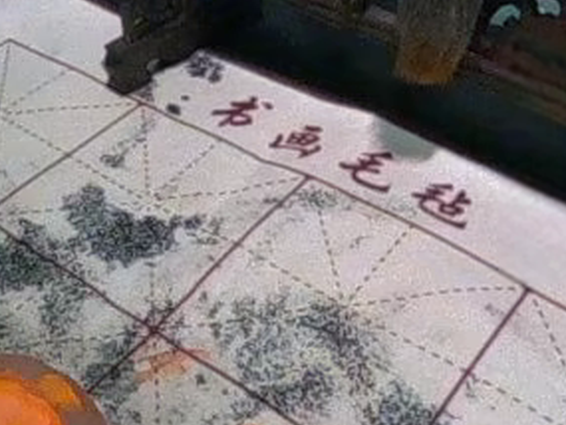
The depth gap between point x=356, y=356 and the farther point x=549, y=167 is 6.8cm.
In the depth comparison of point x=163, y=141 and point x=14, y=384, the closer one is point x=14, y=384.
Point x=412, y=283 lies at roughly 29.7cm from the camera.
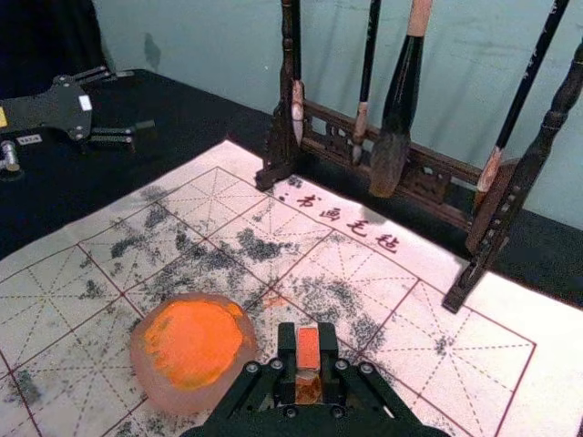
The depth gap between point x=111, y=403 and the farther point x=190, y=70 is 42.5cm.
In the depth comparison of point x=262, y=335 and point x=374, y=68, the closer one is point x=262, y=335.
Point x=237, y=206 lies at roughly 42.7cm from the camera.
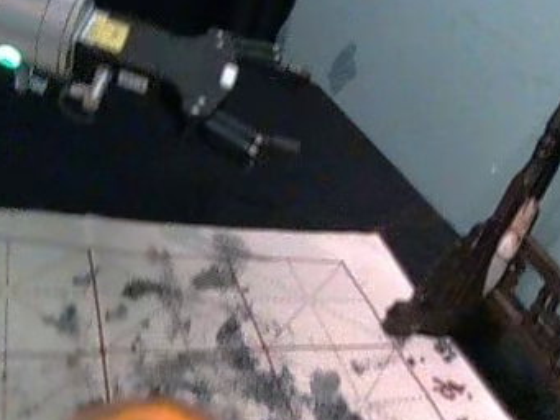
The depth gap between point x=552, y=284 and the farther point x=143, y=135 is 24.9cm.
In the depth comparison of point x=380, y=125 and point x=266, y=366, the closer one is point x=266, y=366.
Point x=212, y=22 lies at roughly 105.7cm from the camera.
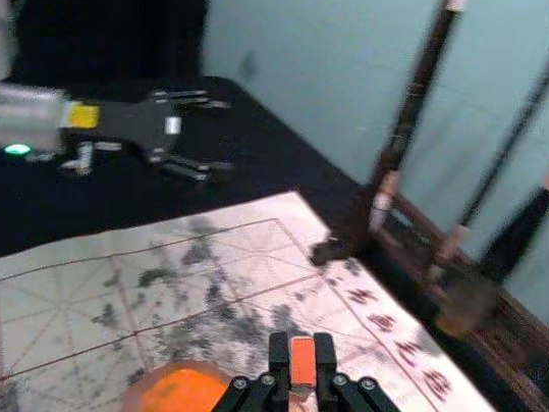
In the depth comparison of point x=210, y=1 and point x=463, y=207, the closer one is point x=463, y=207.
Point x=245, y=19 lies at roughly 77.5cm from the camera.
